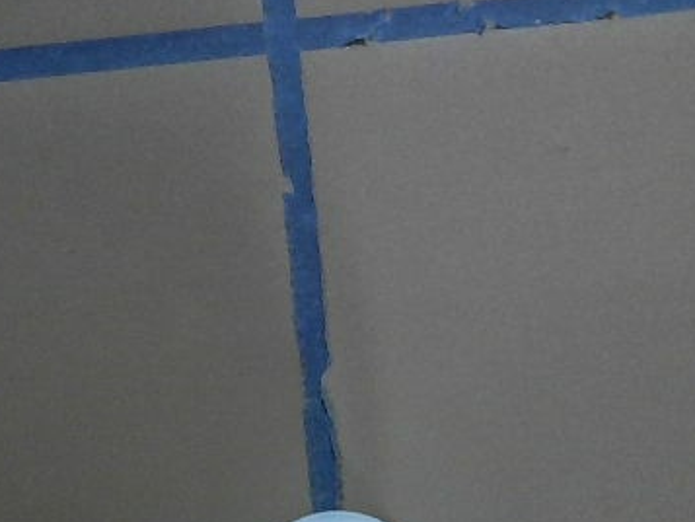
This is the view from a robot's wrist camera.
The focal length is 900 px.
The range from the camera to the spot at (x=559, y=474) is 26.6 cm.
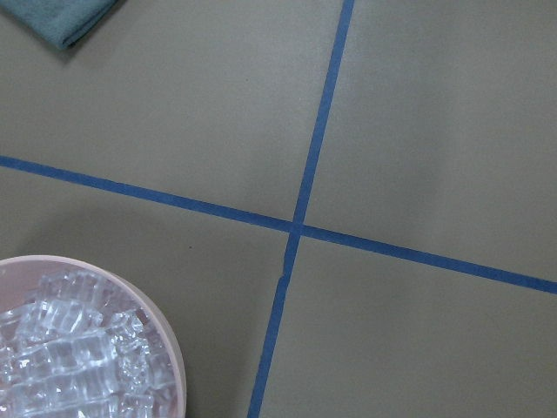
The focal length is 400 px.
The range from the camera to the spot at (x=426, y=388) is 34.5 cm.
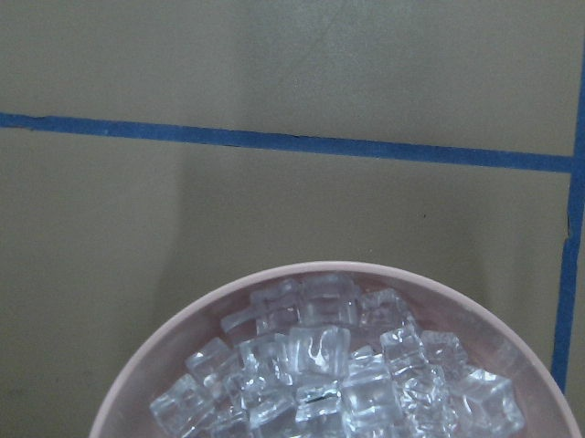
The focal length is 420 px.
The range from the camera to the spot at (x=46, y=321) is 26.8 cm.
